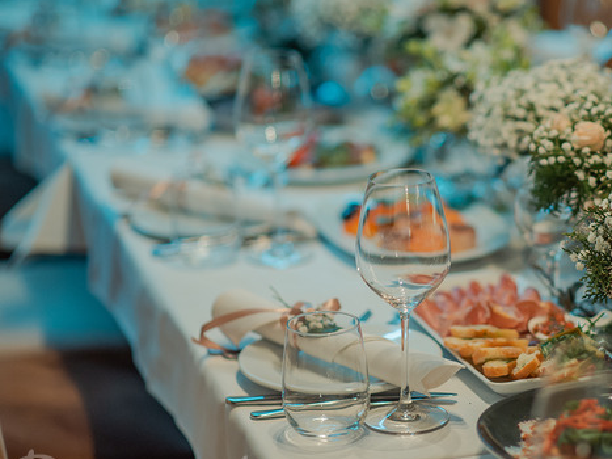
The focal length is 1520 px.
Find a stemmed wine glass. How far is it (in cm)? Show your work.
Pixel: (404, 272)
Opposite edges: (401, 169), (409, 432)
Apparent span = √((409 − 401)² + (432 − 169)²) = 263 px
Physical span ≈ 22.9 cm
Depth = focal length × physical span ÷ apparent span = 1520 × 22.9 ÷ 263 = 132.3 cm
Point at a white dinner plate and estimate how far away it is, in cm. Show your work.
Pixel: (271, 356)
Opposite edges: (240, 366), (439, 345)
Apparent span = √((439 − 240)² + (366 − 345)²) = 200 px
Physical span ≈ 19.4 cm
Depth = focal length × physical span ÷ apparent span = 1520 × 19.4 ÷ 200 = 147.4 cm
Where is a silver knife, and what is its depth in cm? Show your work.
Pixel: (278, 399)
Opposite edges: (226, 399), (456, 394)
Apparent span = √((456 − 226)² + (399 − 394)²) = 230 px
Physical span ≈ 21.4 cm
Depth = focal length × physical span ÷ apparent span = 1520 × 21.4 ÷ 230 = 141.4 cm
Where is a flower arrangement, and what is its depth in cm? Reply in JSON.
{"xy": [456, 42], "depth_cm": 227.5}
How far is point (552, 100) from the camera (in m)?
1.690
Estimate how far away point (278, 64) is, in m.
1.861
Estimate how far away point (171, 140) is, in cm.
238.0
